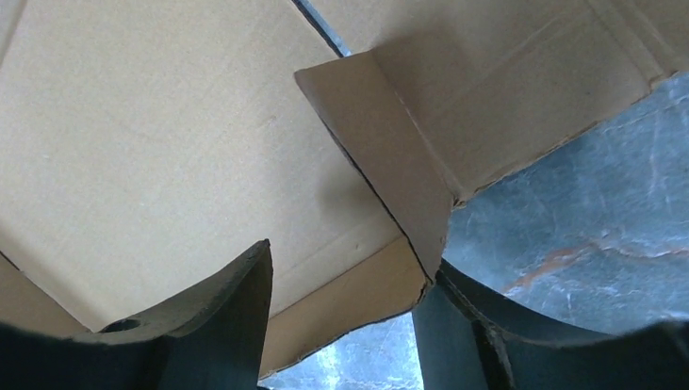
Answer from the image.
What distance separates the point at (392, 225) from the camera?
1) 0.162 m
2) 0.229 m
1
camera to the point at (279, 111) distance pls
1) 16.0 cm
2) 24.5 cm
1
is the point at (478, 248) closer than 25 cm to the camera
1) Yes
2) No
1
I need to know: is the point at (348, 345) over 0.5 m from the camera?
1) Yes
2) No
2
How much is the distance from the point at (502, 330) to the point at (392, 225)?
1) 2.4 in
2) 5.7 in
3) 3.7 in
3
